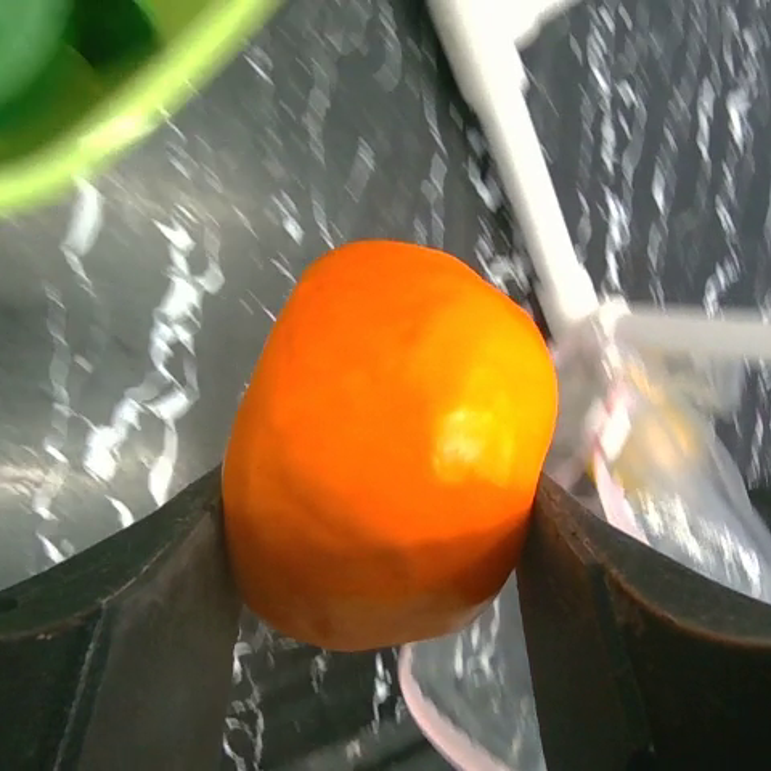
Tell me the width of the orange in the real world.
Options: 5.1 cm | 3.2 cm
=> 5.1 cm
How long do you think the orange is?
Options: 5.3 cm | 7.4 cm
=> 7.4 cm
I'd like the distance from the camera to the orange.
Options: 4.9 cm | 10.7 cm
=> 10.7 cm
